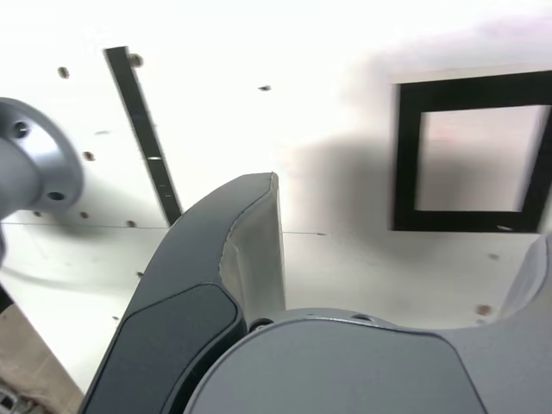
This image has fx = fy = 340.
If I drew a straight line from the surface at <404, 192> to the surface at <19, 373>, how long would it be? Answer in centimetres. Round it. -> 329cm
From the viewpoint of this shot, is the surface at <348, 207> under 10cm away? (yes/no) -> no
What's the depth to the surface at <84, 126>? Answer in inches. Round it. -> 10in
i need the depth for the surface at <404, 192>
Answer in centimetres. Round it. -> 23cm
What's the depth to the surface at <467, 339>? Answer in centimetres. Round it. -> 6cm
